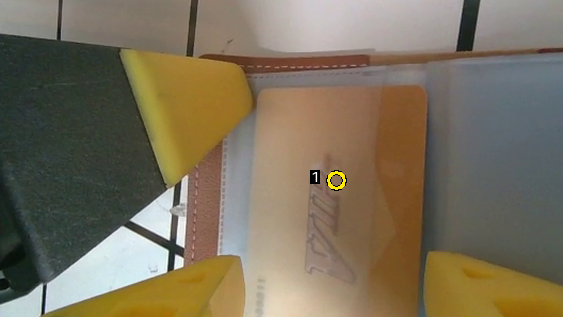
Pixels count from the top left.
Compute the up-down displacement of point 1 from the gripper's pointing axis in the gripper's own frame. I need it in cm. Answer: Up by 0.8 centimetres
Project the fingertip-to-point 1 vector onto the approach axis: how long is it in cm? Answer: 2.5 centimetres
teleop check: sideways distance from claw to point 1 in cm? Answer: Right by 0.1 centimetres
